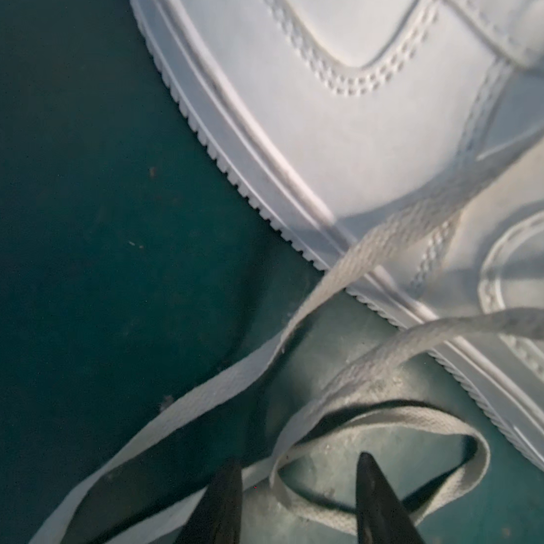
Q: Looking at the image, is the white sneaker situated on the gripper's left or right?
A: The white sneaker is positioned to the gripper's right.
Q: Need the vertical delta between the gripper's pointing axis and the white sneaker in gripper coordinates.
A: Measured in the wrist cam image, the white sneaker's vertical distance from the end effector's aim line is 9.2 cm up.
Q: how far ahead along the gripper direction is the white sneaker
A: The fingertips would draw level with the white sneaker after a forward move of 1.6 cm.
